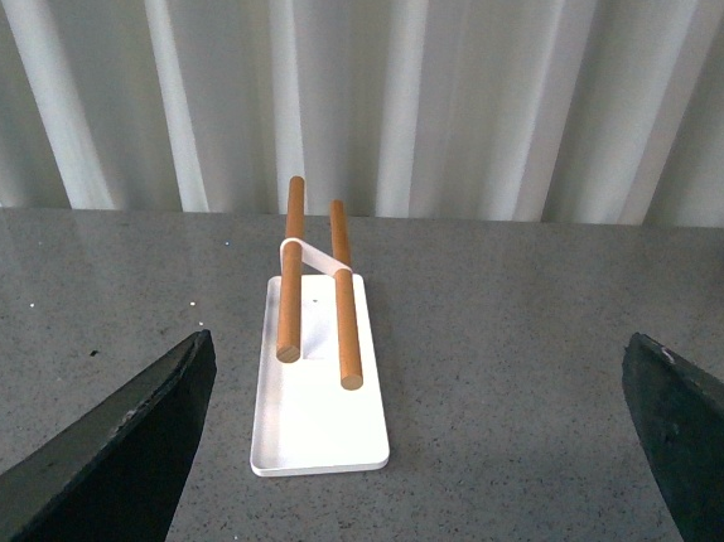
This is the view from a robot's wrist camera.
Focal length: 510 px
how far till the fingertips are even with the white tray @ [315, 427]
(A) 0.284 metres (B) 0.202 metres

(B)

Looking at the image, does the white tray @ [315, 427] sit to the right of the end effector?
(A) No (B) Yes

(A)

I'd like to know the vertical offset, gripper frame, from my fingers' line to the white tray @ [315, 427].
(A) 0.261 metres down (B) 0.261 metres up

(A)

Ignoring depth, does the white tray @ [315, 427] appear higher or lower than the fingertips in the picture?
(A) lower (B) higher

(A)

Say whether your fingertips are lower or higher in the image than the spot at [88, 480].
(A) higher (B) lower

(A)

